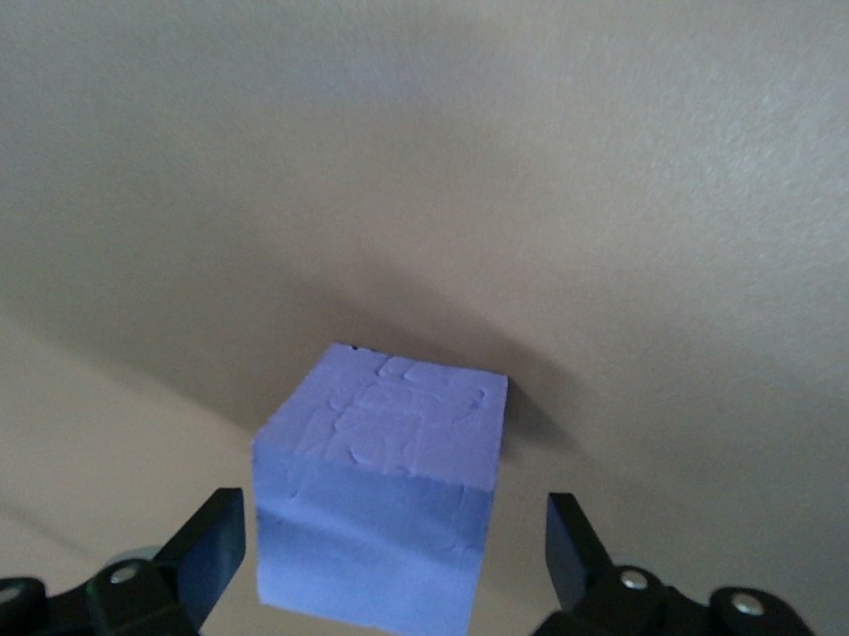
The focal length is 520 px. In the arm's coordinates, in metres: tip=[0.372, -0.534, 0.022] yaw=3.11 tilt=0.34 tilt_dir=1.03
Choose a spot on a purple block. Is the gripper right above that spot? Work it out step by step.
Purple block: at (378, 512)
Spot straight below the gripper: (396, 517)
Offset right in the image ≈ 0.004 m
Offset up in the image ≈ 0.031 m
Image right, in the arm's axes = (cos(yaw), sin(yaw)) = (cos(3.11), sin(3.11)) = (-1.000, 0.032)
Image up, in the arm's axes = (-sin(yaw), cos(yaw)) = (-0.032, -1.000)
Move = offset right * image right + offset up * image up = 0.004 * (-1.000, 0.032) + 0.031 * (-0.032, -1.000) = (-0.005, -0.031) m
Goal = tip + move = (0.372, -0.534) + (-0.005, -0.031) = (0.367, -0.565) m
Length of the move = sqrt((-0.005)^2 + (-0.031)^2) = 0.031 m
Lined up (within 0.02 m)? 0.031 >= 0.02, so no
